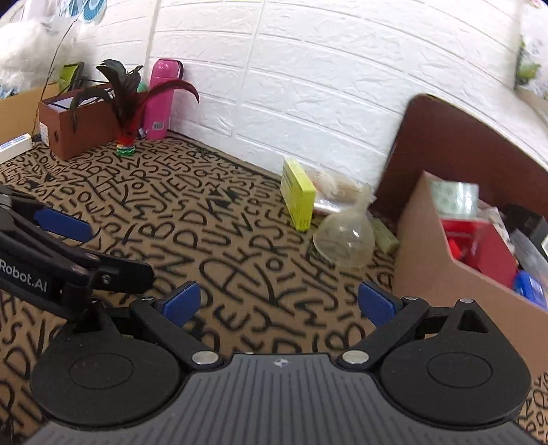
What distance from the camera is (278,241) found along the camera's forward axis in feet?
1.094

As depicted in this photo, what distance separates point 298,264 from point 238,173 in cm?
24.1

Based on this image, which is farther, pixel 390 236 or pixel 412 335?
pixel 390 236

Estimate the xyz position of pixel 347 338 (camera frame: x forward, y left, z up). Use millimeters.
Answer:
(234, -67, -118)

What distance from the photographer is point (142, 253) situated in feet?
0.841

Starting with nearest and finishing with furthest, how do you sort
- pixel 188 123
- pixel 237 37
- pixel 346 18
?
pixel 346 18, pixel 237 37, pixel 188 123

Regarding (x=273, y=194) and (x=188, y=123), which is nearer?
(x=273, y=194)

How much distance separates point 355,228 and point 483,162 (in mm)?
282

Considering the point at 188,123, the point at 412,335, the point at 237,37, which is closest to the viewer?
the point at 412,335

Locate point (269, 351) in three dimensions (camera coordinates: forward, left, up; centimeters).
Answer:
(20.7, 1.0, -11.6)

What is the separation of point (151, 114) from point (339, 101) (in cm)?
41.6

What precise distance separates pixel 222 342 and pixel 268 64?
477mm

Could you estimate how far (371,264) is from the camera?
337 millimetres

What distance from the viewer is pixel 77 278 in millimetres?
67

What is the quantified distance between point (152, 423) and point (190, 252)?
0.260 m

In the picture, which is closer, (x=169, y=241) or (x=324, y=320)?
(x=324, y=320)

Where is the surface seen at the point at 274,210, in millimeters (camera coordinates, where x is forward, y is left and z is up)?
(396, 11, 18)

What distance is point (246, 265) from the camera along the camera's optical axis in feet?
0.939

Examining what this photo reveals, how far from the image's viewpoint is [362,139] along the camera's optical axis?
435mm

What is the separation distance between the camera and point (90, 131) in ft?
1.312

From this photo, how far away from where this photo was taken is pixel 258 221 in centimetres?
35.9

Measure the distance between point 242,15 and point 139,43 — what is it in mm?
346

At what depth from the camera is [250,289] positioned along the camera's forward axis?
0.260 m
